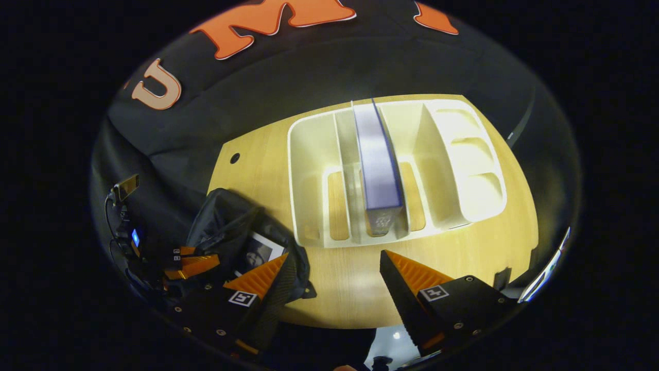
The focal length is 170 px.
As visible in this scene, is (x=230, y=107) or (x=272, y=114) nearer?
(x=230, y=107)

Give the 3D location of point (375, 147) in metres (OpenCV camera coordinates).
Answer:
(0.042, -0.048, 0.151)

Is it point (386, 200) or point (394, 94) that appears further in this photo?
point (394, 94)

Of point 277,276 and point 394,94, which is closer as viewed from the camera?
point 277,276

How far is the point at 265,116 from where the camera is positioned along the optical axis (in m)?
0.543

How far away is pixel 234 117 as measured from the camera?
0.501 metres

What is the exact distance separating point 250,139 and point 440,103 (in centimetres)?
66.5

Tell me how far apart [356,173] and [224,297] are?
0.377 m

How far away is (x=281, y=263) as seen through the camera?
0.123 metres

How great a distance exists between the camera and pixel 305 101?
19.45 inches

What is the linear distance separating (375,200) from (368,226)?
0.226 metres

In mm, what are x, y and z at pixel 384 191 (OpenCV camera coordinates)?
(42, 1, 127)

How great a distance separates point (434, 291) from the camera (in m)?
0.061

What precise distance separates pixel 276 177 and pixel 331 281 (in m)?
0.354

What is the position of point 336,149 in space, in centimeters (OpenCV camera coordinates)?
(1.3, -10.3, 35.2)

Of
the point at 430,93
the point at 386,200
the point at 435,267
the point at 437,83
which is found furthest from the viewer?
the point at 430,93

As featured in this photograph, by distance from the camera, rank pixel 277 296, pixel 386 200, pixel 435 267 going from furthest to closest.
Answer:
pixel 435 267, pixel 386 200, pixel 277 296

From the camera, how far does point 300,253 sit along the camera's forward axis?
345 mm

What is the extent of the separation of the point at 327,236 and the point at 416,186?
0.239m

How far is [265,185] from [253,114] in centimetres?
32.6

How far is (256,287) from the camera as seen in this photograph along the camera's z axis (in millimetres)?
84

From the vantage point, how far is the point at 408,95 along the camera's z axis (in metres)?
0.459

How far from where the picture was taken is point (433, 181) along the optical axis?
281 millimetres
